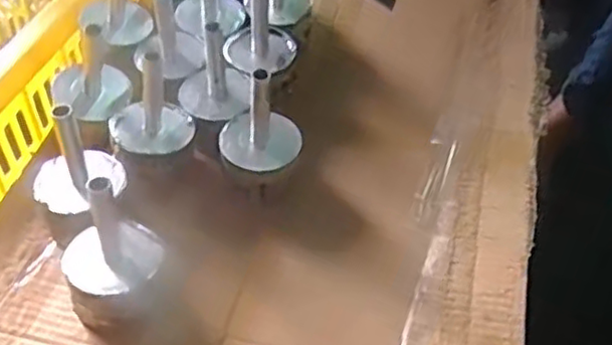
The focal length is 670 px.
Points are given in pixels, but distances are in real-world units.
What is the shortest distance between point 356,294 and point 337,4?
0.33 metres

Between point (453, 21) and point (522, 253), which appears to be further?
point (453, 21)

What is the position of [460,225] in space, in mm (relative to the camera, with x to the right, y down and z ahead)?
(115, 40, 498)

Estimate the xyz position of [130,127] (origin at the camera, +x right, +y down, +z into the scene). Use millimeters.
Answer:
(-133, -34, 507)

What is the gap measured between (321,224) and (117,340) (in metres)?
0.17

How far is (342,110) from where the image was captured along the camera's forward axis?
0.58m

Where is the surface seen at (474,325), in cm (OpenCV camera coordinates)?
(11.0, 10.0, 43.8)

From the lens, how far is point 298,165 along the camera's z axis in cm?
53.9

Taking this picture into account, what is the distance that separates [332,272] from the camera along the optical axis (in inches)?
18.93

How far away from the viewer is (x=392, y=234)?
1.648ft

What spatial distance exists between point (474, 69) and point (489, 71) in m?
0.01

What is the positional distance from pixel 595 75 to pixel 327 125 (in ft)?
1.36

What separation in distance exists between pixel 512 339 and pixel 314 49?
0.32m

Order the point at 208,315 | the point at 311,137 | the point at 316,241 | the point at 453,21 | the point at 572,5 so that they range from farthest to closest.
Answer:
1. the point at 572,5
2. the point at 453,21
3. the point at 311,137
4. the point at 316,241
5. the point at 208,315

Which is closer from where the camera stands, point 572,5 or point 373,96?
point 373,96

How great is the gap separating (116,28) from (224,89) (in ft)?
0.40

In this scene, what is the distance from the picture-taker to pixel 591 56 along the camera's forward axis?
80.4 centimetres

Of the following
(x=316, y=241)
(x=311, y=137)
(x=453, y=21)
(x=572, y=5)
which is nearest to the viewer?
(x=316, y=241)

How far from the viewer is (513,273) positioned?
0.46 meters

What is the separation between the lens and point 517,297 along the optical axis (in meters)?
0.45

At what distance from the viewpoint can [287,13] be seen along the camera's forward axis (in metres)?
0.62

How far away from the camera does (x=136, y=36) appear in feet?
1.93

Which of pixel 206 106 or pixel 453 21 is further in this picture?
pixel 453 21
